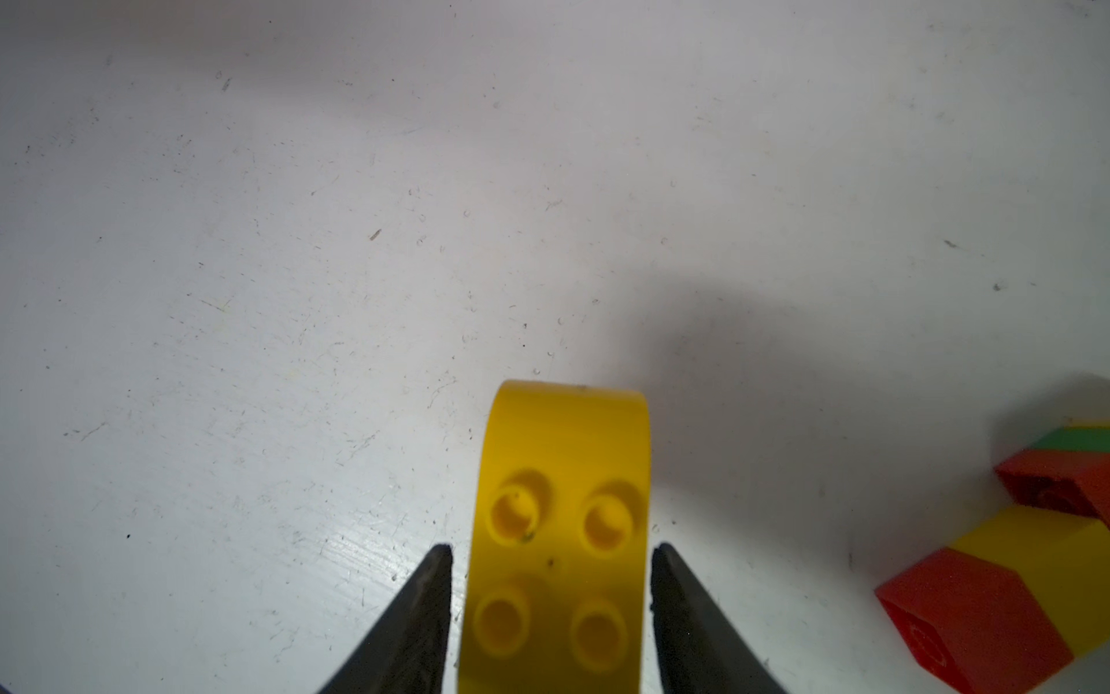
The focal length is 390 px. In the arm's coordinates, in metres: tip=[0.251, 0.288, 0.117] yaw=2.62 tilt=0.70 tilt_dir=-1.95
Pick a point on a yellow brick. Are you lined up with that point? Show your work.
Yellow brick: at (559, 481)
Where the gripper would land if lowered straight down: (554, 565)
Offset right in the image ~ 0.004 m
Offset up in the image ~ 0.021 m
Image right, in the arm's axes = (cos(yaw), sin(yaw)) = (cos(2.62), sin(2.62)) = (-0.867, 0.498)
Image up, in the arm's axes = (-sin(yaw), cos(yaw)) = (-0.498, -0.867)
Move = offset right * image right + offset up * image up = 0.004 * (-0.867, 0.498) + 0.021 * (-0.498, -0.867) = (-0.014, -0.016) m
New position = tip + move = (0.251, 0.288) + (-0.014, -0.016) = (0.237, 0.272) m
Distance to move = sqrt((-0.014)**2 + (-0.016)**2) = 0.021 m
Lined up (within 0.02 m)? 0.021 >= 0.02, so no
